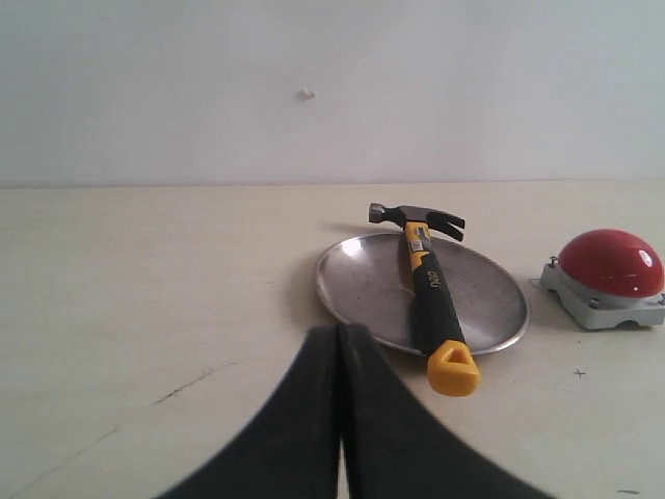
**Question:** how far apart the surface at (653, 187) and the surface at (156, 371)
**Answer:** 786 millimetres

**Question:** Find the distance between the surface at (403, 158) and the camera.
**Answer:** 737 millimetres

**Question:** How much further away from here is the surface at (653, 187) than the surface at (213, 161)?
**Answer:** 135 millimetres

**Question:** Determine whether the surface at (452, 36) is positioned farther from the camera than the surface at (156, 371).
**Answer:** yes

